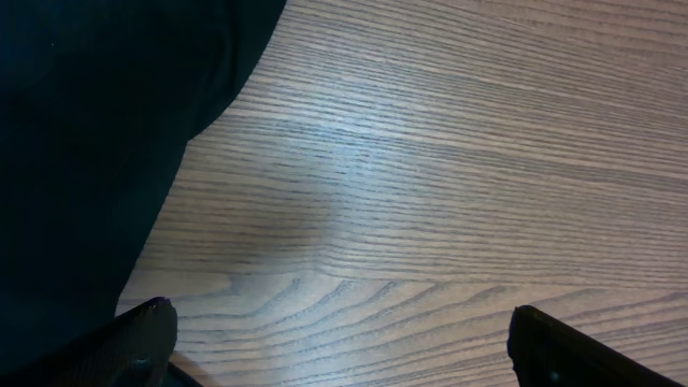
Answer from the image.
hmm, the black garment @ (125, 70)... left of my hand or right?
Left, as far as I can tell.

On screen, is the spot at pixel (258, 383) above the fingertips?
No.

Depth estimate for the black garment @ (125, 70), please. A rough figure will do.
Maybe 160 mm.

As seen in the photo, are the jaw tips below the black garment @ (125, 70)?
Yes.

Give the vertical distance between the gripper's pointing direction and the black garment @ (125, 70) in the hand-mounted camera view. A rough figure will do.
That's 53 mm up, gripper frame.

